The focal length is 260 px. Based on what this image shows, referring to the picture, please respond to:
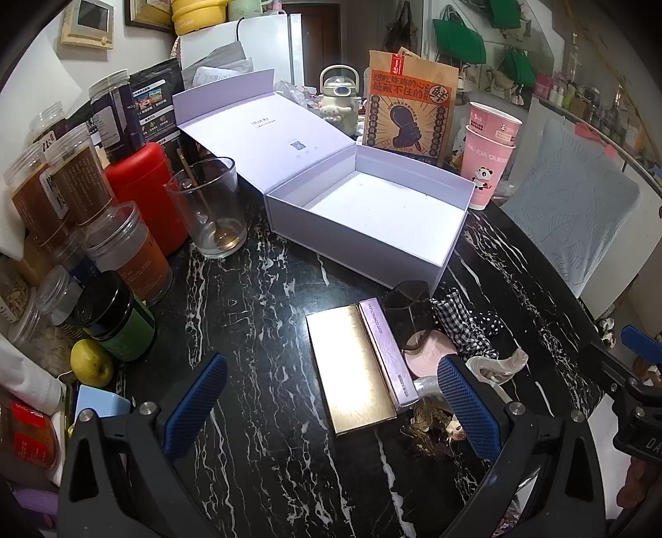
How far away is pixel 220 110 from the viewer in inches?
13.26

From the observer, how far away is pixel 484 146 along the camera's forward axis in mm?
285

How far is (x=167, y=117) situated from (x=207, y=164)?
0.492 ft

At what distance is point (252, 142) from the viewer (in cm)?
32.3

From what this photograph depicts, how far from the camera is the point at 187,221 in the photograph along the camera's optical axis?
0.251 meters

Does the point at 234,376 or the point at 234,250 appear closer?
the point at 234,376

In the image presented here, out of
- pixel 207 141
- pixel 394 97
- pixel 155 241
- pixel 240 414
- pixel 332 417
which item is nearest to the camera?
pixel 332 417

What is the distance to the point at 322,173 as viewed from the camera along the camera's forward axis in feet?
1.201

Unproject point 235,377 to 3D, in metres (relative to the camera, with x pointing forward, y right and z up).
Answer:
(0.208, -0.086, -0.089)

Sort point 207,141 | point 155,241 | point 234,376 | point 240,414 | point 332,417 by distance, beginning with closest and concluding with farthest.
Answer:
point 332,417
point 240,414
point 234,376
point 155,241
point 207,141

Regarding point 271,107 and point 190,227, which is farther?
point 271,107

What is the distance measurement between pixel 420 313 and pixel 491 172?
275mm

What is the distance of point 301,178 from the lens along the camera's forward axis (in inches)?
13.14

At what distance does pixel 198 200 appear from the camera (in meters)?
0.230

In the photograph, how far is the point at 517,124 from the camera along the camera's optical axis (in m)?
0.239

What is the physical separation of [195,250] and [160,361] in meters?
0.164

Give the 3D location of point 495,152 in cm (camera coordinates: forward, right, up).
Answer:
(28.1, 24.4, 18.9)

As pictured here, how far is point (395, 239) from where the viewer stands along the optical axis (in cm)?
31.8

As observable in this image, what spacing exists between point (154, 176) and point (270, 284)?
7.98 inches

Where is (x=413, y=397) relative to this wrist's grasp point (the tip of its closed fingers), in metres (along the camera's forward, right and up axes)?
(0.018, 0.055, -0.043)

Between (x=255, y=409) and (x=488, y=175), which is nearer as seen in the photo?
(x=255, y=409)

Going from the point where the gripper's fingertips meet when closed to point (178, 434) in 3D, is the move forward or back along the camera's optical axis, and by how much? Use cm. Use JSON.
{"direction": "back", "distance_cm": 7.1}

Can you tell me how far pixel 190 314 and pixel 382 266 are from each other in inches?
8.48

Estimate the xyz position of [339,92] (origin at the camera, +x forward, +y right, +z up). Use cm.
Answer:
(47.0, 2.3, 43.3)

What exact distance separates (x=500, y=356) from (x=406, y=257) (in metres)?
0.146

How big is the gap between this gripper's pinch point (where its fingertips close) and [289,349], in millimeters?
109

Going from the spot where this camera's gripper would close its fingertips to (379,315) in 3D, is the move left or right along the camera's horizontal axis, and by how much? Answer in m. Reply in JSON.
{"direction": "right", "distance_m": 0.038}
